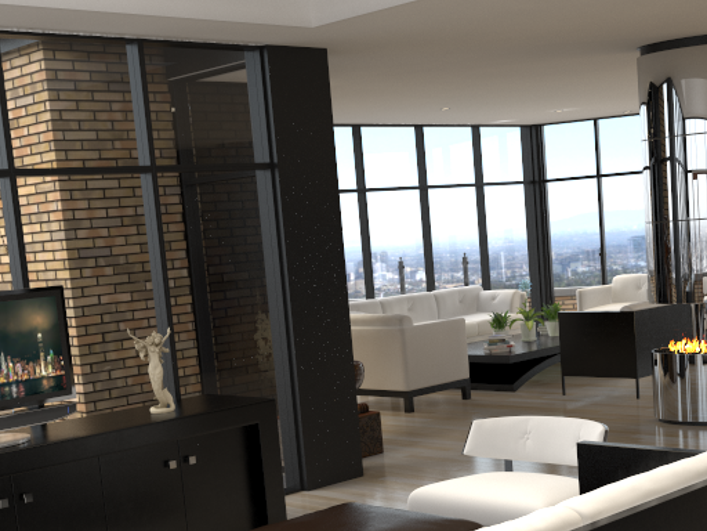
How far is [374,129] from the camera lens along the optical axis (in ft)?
45.3

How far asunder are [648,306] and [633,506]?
7183mm

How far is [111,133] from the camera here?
22.6 ft

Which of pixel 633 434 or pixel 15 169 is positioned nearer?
pixel 15 169

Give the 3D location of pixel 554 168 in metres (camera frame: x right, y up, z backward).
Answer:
(2.55, 1.22, -15.59)

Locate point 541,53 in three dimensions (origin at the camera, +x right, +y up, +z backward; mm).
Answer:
(1346, 1494, -8861)

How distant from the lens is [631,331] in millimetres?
10203

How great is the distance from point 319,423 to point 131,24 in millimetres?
2675

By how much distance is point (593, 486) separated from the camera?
14.6ft

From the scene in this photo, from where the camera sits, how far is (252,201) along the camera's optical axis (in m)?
7.53

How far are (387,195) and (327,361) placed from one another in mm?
6306

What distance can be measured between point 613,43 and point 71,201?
13.2 ft

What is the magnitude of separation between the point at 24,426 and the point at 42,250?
3.53 feet

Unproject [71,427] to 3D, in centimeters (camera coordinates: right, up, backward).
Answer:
(-141, -81, -610)

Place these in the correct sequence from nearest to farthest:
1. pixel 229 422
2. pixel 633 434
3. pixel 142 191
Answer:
1. pixel 229 422
2. pixel 142 191
3. pixel 633 434

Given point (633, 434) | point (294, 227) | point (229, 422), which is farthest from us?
point (633, 434)

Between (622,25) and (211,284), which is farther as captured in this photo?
(622,25)

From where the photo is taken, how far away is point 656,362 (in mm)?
8951

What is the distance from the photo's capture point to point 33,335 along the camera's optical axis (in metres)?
5.97

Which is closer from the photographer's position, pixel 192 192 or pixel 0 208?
pixel 0 208

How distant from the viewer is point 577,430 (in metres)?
5.43

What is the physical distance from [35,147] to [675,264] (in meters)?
4.56

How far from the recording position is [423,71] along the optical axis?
9.38 metres
